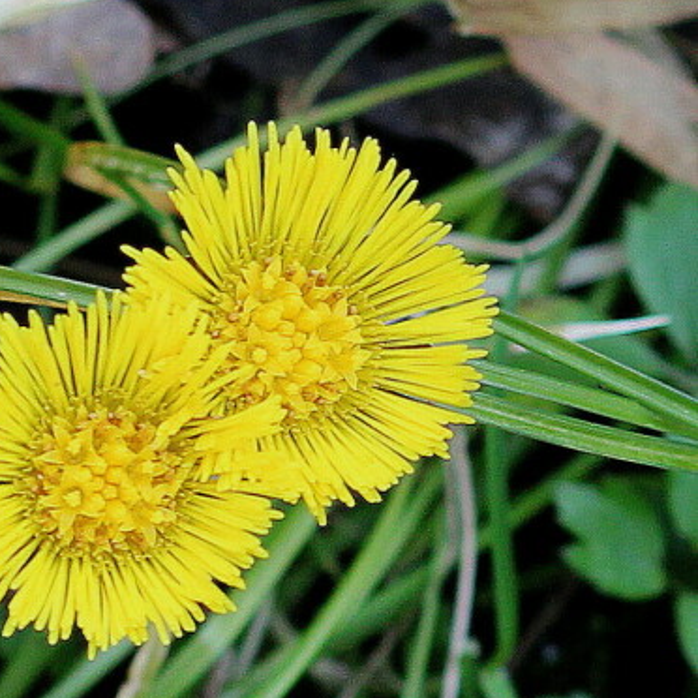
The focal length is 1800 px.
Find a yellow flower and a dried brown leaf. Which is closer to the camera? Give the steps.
Yellow flower: at (325, 308), depth ≈ 13.6 cm
Dried brown leaf: at (68, 42), depth ≈ 17.9 cm
Comparison: 13.6 < 17.9
Closer: yellow flower
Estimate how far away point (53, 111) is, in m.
0.184
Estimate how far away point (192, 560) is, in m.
0.128
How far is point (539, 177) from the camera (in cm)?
19.2
